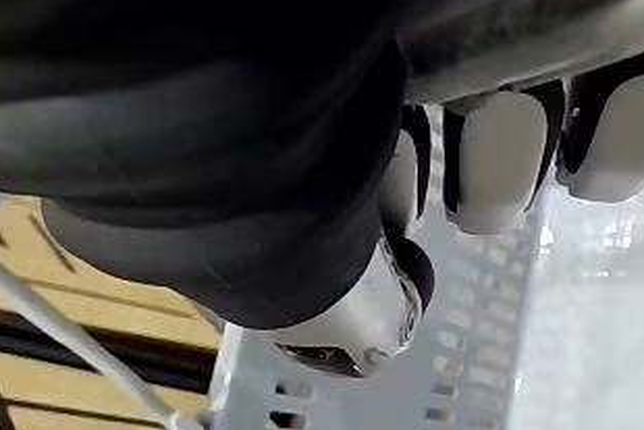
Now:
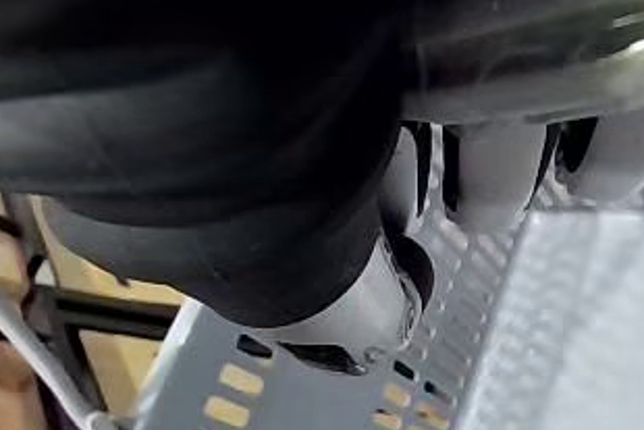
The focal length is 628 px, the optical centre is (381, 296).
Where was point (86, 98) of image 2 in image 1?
on the gripper
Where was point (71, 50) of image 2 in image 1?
on the gripper
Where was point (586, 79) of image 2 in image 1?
on the gripper
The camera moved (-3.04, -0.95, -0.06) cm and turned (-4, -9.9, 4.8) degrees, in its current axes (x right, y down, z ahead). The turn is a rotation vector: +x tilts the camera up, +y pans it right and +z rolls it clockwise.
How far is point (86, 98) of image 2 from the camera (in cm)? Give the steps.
Same point in image 1: it moves with the camera, so can't triangulate
Estimated depth ≈ 5.4 cm
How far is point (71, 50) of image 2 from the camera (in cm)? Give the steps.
Same point in image 1: it moves with the camera, so can't triangulate
Estimated depth ≈ 5.0 cm
